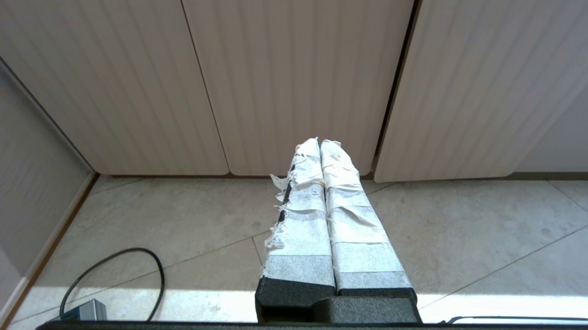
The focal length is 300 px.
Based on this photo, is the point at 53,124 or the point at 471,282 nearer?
the point at 471,282

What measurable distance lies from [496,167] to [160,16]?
954mm

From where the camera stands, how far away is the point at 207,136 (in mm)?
811

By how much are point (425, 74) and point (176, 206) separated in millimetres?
774

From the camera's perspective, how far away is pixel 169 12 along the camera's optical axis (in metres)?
0.559

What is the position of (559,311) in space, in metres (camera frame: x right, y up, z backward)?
(0.629, -0.339, -0.711)

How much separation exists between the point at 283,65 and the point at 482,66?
42.3 centimetres

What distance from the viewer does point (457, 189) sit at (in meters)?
0.944

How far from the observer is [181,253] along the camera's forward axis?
82.1cm

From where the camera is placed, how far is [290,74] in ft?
2.163

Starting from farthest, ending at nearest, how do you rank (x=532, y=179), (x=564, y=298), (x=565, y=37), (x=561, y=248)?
1. (x=532, y=179)
2. (x=561, y=248)
3. (x=564, y=298)
4. (x=565, y=37)

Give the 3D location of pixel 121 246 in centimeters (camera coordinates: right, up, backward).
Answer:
(-48.8, -21.7, -83.8)

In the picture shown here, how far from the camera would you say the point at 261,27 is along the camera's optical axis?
1.906ft

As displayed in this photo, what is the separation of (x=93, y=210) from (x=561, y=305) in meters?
1.285

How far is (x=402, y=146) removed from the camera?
0.826 meters

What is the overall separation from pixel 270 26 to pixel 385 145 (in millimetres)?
438

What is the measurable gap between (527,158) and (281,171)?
72.2cm

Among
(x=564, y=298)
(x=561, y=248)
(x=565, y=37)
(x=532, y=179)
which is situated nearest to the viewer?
(x=565, y=37)

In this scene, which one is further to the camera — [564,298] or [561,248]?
[561,248]

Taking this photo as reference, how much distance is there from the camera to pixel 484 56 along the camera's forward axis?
617 mm

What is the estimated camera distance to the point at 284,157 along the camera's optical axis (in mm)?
867

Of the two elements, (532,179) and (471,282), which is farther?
(532,179)

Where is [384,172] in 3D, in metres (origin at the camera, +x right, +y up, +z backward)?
(0.273, -0.008, -0.912)
